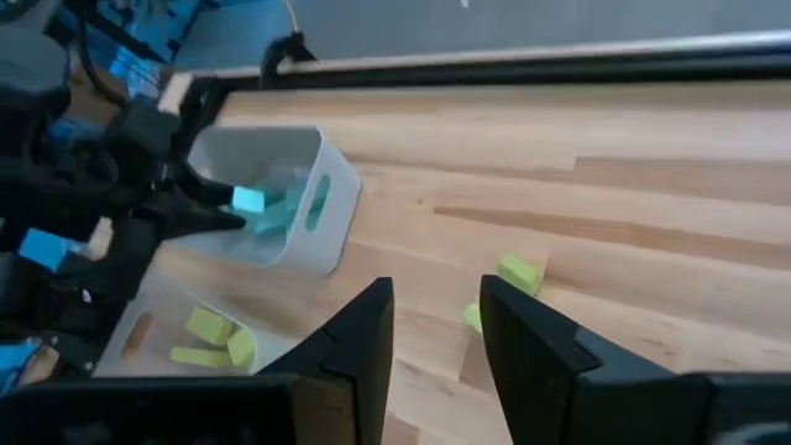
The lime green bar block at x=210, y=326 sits 404 mm from the gripper's fingertips.
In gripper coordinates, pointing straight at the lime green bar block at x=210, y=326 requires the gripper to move down.
